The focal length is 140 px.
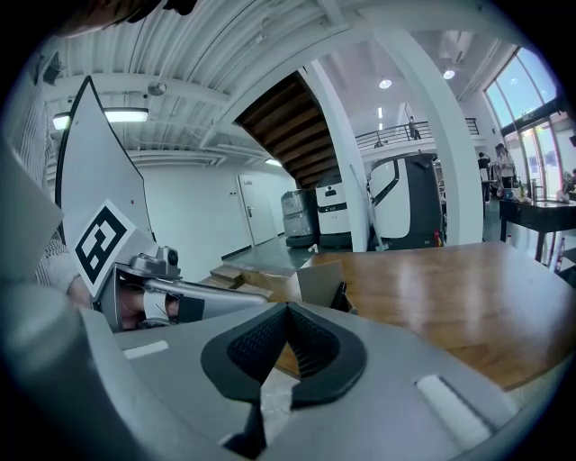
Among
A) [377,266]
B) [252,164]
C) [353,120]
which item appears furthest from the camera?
[353,120]

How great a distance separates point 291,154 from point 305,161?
0.319 meters

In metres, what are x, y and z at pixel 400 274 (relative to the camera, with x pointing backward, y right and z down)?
(-0.353, 0.358, 0.131)

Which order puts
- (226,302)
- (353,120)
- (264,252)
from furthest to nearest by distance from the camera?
(353,120) > (264,252) > (226,302)

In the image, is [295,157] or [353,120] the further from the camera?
[353,120]

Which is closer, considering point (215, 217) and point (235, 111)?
point (235, 111)

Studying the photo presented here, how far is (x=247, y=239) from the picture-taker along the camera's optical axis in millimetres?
3364

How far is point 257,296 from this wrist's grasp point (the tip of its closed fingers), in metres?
0.022

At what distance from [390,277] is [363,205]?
124.5 cm

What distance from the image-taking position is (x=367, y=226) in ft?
5.047

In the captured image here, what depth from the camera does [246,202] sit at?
3.378m

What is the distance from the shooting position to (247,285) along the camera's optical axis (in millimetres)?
2015

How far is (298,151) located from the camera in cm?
228.1

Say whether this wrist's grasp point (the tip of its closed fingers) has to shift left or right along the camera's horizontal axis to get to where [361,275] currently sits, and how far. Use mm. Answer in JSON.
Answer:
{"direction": "right", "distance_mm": 256}

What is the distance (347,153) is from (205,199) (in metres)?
2.746

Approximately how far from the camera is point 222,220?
2878 millimetres

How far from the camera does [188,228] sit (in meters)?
2.311

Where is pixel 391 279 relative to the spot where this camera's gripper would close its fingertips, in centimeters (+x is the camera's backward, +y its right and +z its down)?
(-23.7, 32.3, 8.8)

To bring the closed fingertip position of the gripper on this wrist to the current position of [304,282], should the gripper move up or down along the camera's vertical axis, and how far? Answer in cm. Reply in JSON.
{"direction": "down", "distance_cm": 3.1}

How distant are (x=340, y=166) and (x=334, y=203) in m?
0.754

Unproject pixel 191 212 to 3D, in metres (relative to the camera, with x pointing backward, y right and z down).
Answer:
(-2.360, -1.922, -0.424)

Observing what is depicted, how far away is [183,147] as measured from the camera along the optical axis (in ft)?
6.682

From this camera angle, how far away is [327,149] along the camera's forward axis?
2191 millimetres

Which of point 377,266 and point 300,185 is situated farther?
point 300,185

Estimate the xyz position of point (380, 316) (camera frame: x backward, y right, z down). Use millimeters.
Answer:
(-238, 203, 183)

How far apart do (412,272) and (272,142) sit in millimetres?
2594

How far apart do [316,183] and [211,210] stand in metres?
2.378
